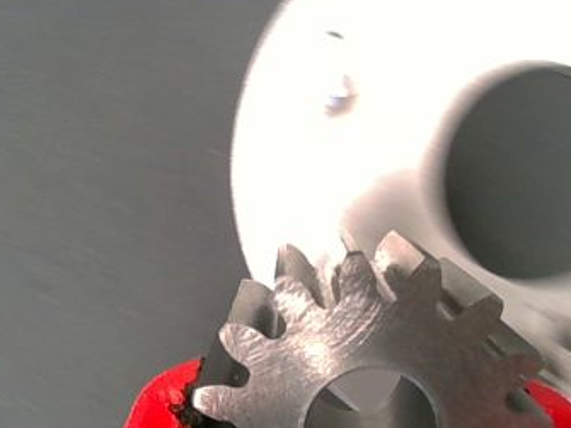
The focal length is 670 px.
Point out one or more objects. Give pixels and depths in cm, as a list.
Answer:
- shiny round disc (415, 19): 14.8 cm

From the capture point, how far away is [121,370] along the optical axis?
0.514 feet

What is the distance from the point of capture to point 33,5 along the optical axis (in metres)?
0.158

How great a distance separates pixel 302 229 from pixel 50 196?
0.199ft

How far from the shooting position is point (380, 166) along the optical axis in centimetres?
14.9

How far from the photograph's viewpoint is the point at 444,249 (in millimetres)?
151

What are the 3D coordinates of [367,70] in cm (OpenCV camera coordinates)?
(1.8, -3.2, 14.8)

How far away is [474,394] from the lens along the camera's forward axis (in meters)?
0.075

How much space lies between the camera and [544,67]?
0.153 metres

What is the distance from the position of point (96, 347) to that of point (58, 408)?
0.69 inches

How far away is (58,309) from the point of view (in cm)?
15.7

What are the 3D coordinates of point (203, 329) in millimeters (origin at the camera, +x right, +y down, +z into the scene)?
(-19, 27, 156)

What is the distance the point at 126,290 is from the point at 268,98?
56mm

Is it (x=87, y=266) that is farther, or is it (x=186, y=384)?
(x=87, y=266)

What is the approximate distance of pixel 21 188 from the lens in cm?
15.8

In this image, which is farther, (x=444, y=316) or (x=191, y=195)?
(x=191, y=195)

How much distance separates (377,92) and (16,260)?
0.093 metres
